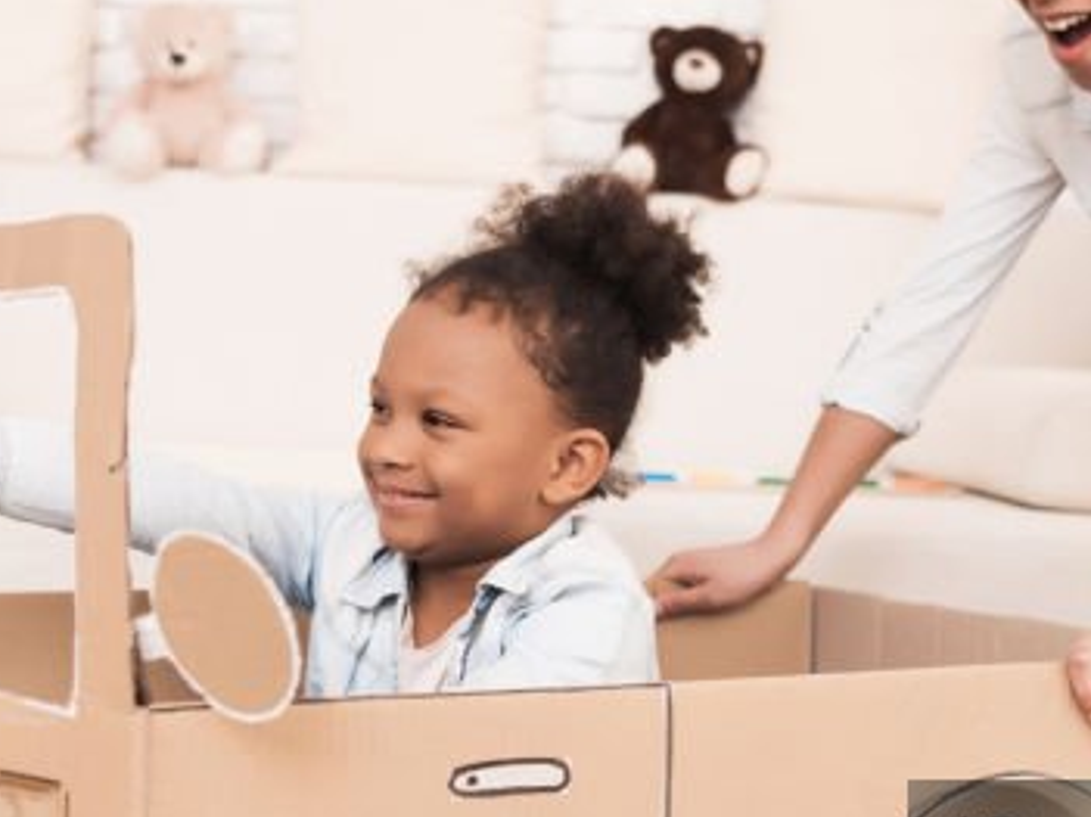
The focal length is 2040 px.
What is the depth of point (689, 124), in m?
2.721
